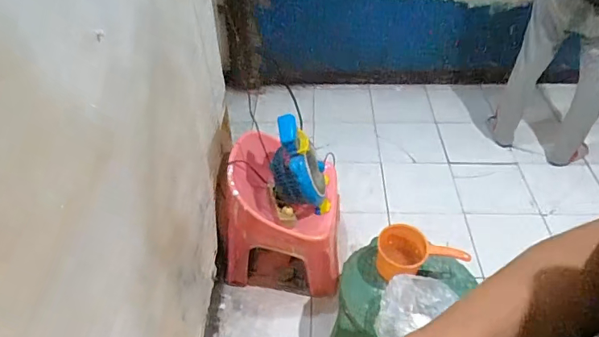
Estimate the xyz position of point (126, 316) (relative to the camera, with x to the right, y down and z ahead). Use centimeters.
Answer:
(-31.3, 26.7, 85.2)

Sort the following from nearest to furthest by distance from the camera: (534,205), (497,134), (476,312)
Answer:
(476,312)
(534,205)
(497,134)

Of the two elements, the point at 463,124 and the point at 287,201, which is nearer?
the point at 287,201

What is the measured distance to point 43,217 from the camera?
2.442 feet

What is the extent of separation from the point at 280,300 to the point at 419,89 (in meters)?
1.428

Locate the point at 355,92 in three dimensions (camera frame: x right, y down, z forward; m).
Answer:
(0.298, -0.406, 2.510)

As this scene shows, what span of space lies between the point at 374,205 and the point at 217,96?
2.766 ft

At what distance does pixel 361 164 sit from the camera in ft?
6.659

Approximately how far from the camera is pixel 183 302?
1.112 meters

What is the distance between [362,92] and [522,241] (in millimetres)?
1093

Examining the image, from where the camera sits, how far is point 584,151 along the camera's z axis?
217.2 cm

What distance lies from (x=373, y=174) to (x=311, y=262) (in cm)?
63.5

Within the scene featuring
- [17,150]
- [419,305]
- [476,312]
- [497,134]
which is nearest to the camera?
[476,312]

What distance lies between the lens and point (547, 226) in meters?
1.878

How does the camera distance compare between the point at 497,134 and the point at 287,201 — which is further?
the point at 497,134

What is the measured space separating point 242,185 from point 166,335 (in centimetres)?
53.5

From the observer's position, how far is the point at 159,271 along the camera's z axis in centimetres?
100.1

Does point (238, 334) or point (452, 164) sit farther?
point (452, 164)

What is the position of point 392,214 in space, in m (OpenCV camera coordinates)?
(0.361, 0.176, 1.826)

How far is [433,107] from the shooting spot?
2.344m

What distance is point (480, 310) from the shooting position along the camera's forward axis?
0.340 m

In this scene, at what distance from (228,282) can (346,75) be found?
4.393 ft

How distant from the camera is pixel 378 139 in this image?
2.154 m
